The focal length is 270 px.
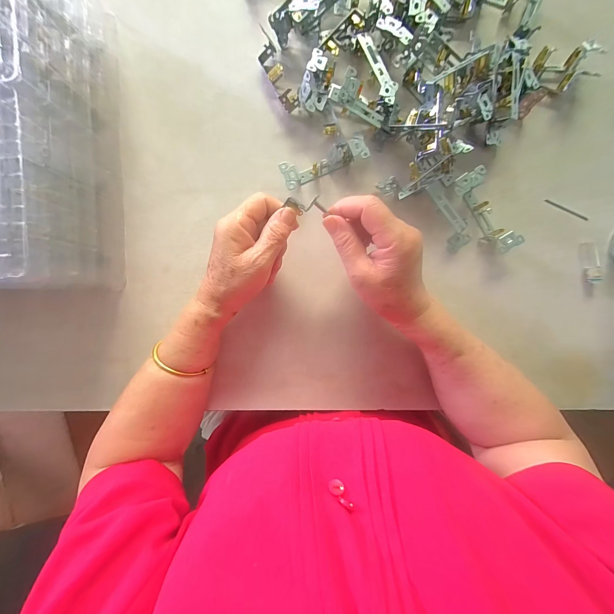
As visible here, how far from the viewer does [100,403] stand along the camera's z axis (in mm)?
344

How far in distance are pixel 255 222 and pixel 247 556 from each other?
10.38 inches

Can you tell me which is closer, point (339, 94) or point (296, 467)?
point (296, 467)

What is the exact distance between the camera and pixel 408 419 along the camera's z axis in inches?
14.40

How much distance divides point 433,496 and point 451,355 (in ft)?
0.436

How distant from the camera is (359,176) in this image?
0.339 meters

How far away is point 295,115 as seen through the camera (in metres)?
0.336

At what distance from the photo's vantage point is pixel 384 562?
0.165m

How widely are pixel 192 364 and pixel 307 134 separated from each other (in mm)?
309

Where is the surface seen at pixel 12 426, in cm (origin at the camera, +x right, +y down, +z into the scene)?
(-70.5, 28.6, 63.8)

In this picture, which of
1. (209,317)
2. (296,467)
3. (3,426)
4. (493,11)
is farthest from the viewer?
(3,426)

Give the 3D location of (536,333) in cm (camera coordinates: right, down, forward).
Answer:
(30.5, 3.5, 35.5)

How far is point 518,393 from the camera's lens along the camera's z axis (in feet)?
0.925

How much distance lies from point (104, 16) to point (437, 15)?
0.403m

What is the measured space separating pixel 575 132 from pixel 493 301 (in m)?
0.236

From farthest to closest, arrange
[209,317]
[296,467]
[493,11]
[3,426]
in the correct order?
[3,426] > [493,11] > [209,317] > [296,467]

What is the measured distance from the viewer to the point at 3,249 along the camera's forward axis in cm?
23.9

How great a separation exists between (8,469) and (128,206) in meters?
0.774

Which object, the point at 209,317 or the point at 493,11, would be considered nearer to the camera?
the point at 209,317

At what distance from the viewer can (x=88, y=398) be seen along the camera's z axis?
0.346 m

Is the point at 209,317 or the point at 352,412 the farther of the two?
the point at 352,412

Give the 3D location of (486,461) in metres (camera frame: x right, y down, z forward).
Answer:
(0.201, 0.172, 0.298)

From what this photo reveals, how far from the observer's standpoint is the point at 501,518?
17.6 centimetres
